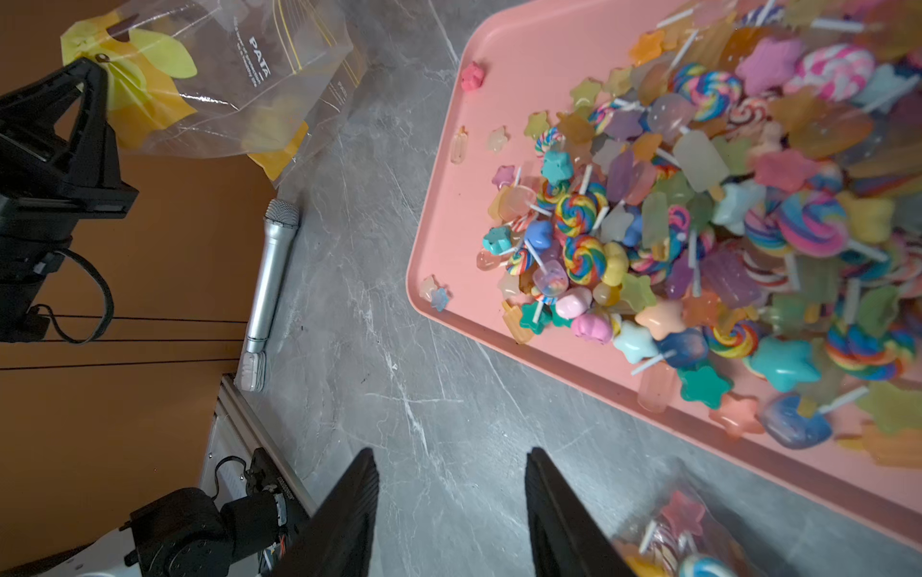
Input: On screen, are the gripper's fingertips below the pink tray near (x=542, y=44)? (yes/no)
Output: Yes
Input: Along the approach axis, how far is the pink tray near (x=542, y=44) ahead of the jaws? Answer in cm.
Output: 26.7
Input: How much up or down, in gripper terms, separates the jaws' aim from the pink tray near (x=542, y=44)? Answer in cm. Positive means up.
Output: 13.3
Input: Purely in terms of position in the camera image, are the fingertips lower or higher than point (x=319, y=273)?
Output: Lower
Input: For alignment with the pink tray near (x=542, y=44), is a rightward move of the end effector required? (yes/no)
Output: Yes
